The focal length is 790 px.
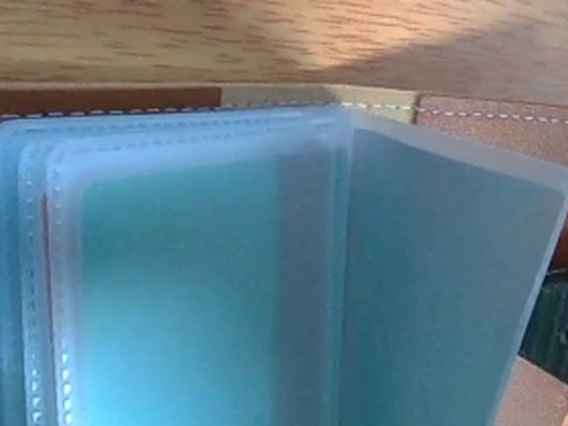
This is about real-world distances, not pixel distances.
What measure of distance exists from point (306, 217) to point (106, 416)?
0.043 m

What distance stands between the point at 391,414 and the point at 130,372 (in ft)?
0.137

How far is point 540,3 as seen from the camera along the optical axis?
193 millimetres

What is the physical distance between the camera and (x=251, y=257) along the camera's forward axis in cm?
12.3

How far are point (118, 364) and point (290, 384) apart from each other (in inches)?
1.31

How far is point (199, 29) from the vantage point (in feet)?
0.410

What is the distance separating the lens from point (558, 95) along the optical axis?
0.686ft

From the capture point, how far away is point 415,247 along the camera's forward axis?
0.118 meters

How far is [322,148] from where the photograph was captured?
130 millimetres

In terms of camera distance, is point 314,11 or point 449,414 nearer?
point 449,414

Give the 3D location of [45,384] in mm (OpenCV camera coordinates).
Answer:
(-31, 22, 107)

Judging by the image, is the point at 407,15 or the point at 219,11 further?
the point at 407,15

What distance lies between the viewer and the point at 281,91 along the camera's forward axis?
139 mm

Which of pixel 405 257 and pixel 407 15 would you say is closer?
pixel 405 257

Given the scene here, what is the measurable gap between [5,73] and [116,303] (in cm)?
3.3

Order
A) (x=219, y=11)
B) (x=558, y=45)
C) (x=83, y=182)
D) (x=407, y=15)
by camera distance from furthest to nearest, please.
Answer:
1. (x=558, y=45)
2. (x=407, y=15)
3. (x=219, y=11)
4. (x=83, y=182)

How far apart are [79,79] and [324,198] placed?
1.68 inches

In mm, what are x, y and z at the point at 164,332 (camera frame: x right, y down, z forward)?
(-17, 17, 115)

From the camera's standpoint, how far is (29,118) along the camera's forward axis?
0.106 meters

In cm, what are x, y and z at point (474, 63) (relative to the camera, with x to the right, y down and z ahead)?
(4.4, -3.4, 17.8)

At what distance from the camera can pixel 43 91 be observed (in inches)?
4.27

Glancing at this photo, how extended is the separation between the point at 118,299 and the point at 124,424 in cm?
1.9

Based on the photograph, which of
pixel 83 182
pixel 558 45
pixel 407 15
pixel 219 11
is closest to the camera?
pixel 83 182
